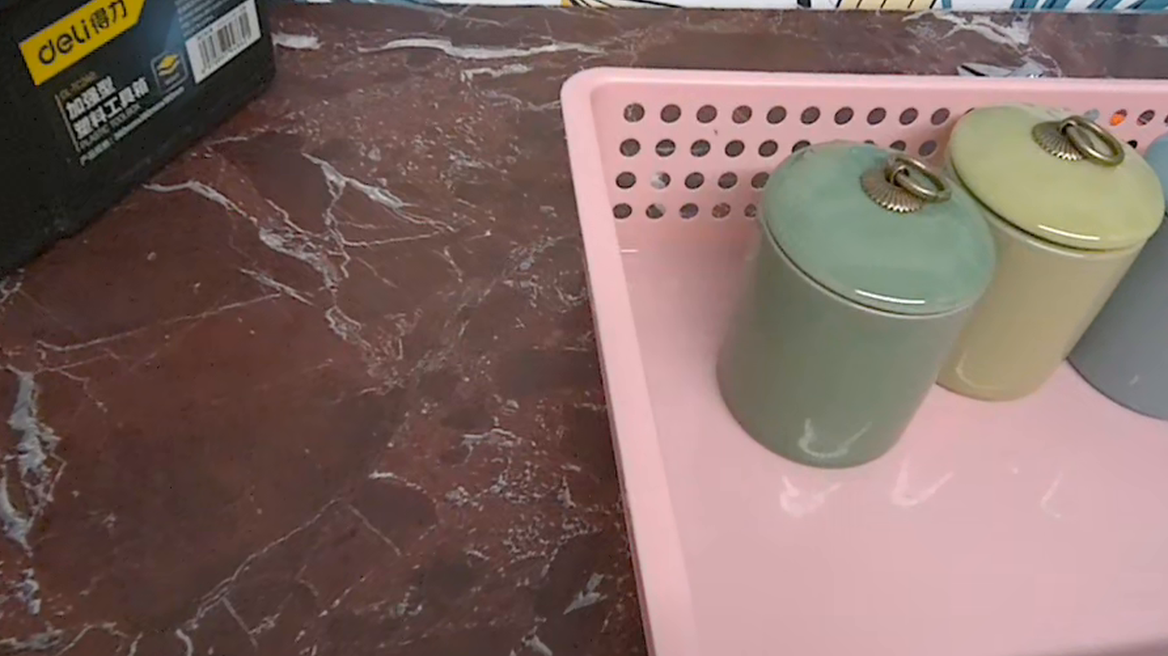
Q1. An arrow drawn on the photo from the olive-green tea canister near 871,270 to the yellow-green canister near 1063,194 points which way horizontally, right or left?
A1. right

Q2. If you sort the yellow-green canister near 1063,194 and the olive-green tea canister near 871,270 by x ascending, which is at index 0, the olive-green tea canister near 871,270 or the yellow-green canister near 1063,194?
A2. the olive-green tea canister

